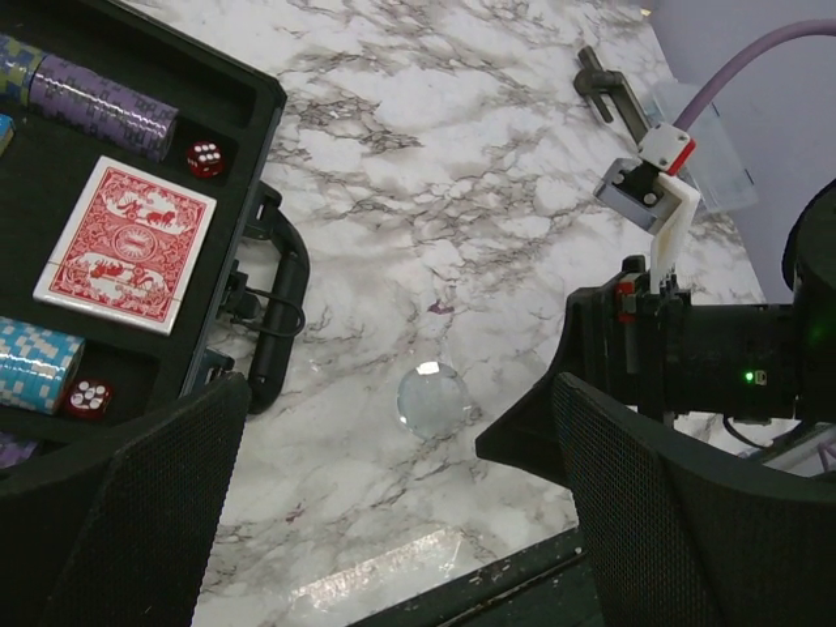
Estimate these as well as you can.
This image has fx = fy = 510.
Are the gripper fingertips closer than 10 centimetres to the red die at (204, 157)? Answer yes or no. no
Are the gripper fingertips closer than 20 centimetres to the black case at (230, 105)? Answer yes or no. no
